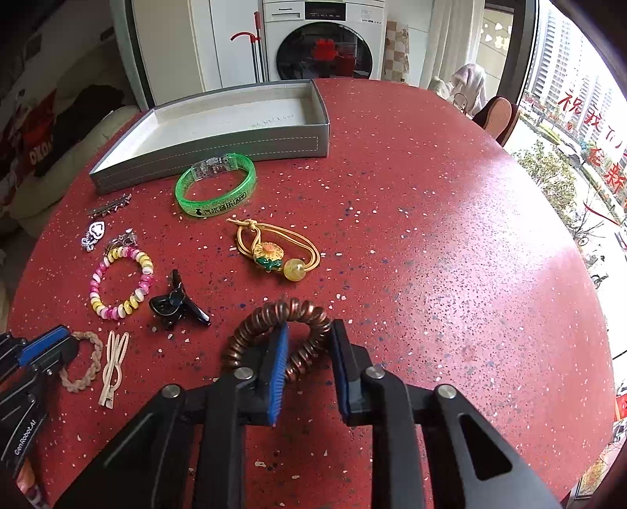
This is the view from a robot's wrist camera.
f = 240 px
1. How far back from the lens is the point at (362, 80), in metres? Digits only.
0.419
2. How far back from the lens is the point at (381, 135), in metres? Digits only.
0.252
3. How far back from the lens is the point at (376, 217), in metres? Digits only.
0.175
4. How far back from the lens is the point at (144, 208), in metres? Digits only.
0.193
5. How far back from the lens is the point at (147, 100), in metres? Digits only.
0.729
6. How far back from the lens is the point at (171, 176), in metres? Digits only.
0.217
